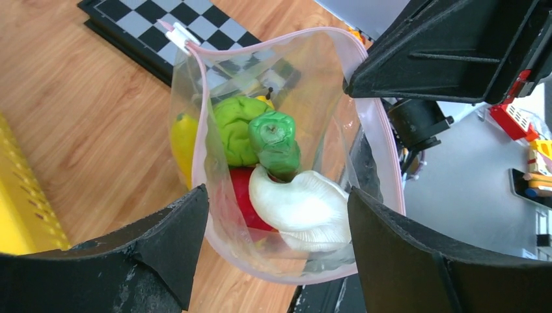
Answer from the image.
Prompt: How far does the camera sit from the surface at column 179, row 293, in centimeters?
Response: The camera is 10.3 cm from the surface at column 179, row 293.

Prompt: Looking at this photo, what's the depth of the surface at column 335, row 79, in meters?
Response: I'd estimate 0.172 m.

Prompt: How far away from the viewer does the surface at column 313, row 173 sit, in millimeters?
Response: 224 mm or so.

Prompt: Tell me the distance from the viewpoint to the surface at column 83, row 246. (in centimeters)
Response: 7.3 cm, roughly.

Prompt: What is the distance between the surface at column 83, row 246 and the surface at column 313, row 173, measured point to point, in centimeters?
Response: approx 17.0 cm

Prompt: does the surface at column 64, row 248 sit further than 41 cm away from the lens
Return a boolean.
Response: false

